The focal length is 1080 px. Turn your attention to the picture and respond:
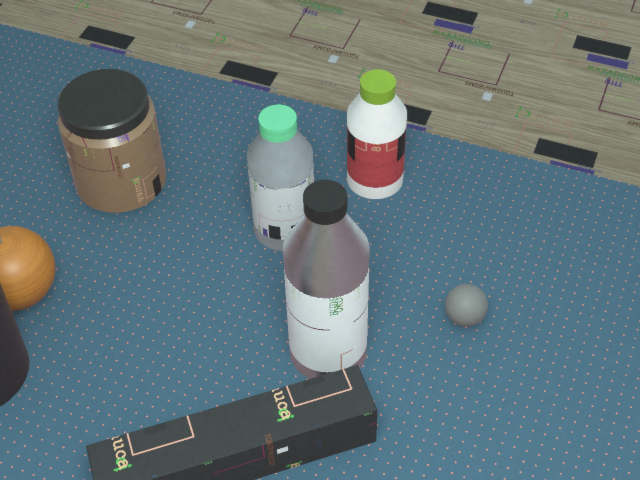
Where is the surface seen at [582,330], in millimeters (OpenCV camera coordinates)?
(213, 74, 881)

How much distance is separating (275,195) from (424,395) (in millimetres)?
201

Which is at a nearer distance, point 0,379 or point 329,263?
point 329,263

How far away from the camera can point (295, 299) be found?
2.580 feet

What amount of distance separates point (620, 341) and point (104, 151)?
17.77 inches

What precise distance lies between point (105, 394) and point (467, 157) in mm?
398

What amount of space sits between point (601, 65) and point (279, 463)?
1869 mm

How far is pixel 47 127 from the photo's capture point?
1046mm

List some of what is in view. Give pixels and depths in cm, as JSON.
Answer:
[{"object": "ball", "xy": [466, 305], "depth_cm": 86.0}, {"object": "bottle", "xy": [278, 175], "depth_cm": 87.0}]

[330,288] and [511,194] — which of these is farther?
[511,194]

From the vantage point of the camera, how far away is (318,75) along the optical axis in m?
2.442

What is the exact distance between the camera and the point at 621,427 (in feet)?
2.698

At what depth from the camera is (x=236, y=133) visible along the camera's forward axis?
103.6 cm

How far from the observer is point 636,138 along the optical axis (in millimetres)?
2295

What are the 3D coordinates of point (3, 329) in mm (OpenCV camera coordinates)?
(-235, 66, 805)

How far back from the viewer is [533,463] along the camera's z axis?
0.804 metres

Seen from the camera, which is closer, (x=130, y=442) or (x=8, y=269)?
(x=130, y=442)

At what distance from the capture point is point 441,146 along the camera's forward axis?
1.020 meters
